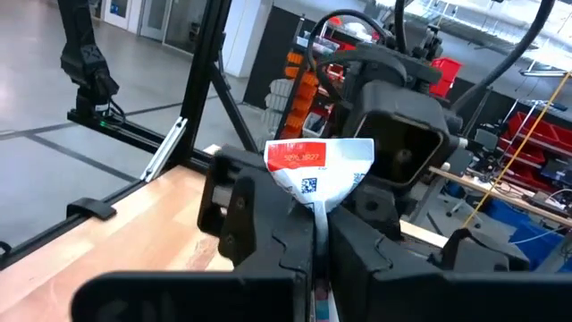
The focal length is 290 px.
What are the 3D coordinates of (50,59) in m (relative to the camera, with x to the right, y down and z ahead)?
(-2.913, -1.259, 3.505)

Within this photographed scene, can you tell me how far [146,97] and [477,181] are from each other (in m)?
3.292

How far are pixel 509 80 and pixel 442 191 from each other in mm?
2018

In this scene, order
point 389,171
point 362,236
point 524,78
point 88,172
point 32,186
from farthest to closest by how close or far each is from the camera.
point 524,78
point 88,172
point 32,186
point 389,171
point 362,236

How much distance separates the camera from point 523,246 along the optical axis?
8.714ft

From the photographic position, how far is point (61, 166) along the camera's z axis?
1.810 metres

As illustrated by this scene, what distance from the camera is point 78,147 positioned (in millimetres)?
2071

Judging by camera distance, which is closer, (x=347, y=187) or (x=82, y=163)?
(x=347, y=187)

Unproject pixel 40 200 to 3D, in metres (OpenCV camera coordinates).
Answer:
(-1.299, 0.202, 1.500)

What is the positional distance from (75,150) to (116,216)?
6.665 feet

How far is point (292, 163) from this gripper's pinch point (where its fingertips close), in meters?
0.025

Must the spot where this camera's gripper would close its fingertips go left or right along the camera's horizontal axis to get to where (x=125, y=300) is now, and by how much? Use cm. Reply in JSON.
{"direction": "left", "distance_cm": 3.1}

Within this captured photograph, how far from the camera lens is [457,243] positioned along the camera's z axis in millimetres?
153

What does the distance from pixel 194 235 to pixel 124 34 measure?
636.4cm

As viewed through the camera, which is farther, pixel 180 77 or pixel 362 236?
pixel 180 77

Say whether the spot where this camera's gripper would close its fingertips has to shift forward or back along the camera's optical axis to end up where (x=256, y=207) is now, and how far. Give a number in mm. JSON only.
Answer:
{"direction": "forward", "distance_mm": 29}

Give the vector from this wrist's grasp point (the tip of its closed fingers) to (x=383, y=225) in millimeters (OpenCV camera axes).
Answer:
(47, 20, 64)

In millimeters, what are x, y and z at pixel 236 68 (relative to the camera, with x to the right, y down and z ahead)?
(-832, -1514, 4658)

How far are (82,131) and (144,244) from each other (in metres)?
2.408

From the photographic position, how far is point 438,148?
0.521 ft

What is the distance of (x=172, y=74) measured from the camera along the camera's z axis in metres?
4.439

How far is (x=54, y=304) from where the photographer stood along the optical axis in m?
0.290

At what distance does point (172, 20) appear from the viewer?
507.2 cm

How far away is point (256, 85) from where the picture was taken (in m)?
4.133

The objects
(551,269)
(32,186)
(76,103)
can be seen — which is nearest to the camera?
(76,103)

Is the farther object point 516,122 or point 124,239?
point 516,122

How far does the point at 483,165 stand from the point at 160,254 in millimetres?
2719
